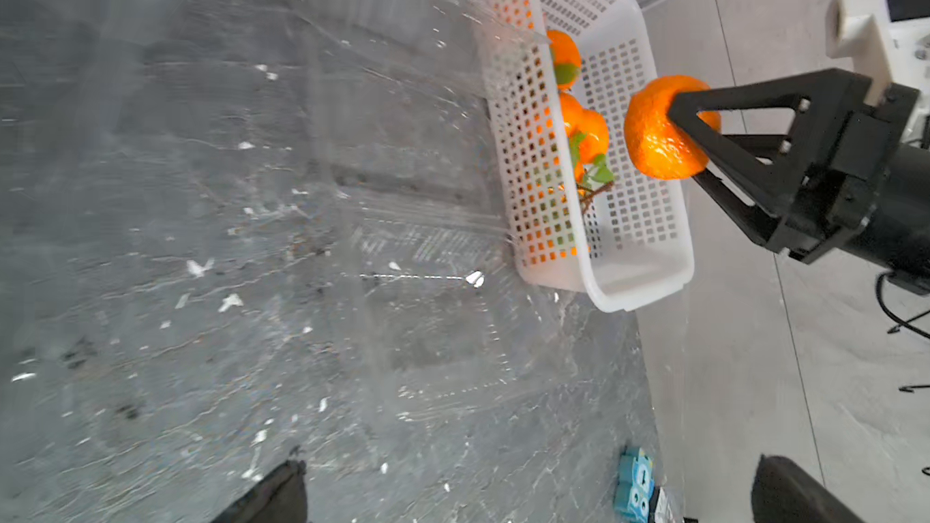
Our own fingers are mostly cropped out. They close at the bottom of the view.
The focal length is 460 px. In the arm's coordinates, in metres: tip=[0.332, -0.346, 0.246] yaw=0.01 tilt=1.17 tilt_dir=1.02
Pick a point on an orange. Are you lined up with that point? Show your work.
Orange: pixel (666, 154)
Spot straight below the gripper: (175, 474)
Error right in the picture ≈ 0.137 m
Error up in the picture ≈ 0.154 m
Picture right, in the arm's axes = (cos(yaw), sin(yaw)) = (cos(0.01), sin(0.01)) = (1.000, 0.010)
Picture up, in the arm's axes = (-sin(yaw), cos(yaw)) = (-0.010, 1.000)
Move = error right · picture right + error up · picture up = 0.137 · (1.000, 0.010) + 0.154 · (-0.010, 1.000) = (0.135, 0.155) m
New position = tip + move = (0.332, -0.346) + (0.135, 0.155) = (0.467, -0.191) m
Distance to move = √(0.135² + 0.155²) = 0.206 m
Lined up (within 0.02 m)? 0.206 ≥ 0.02, so no
